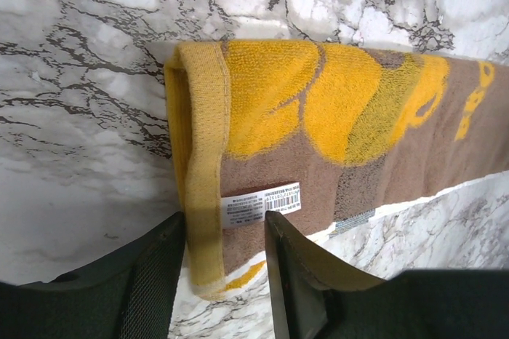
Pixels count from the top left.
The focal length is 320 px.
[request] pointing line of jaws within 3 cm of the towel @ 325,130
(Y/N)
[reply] N
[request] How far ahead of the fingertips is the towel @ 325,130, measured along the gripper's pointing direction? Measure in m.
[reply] approximately 0.048 m
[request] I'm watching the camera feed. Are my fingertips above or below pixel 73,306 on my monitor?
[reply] above
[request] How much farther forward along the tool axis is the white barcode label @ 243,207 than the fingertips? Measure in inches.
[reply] approximately 0.2 in
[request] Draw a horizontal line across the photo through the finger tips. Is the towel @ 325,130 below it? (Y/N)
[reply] N
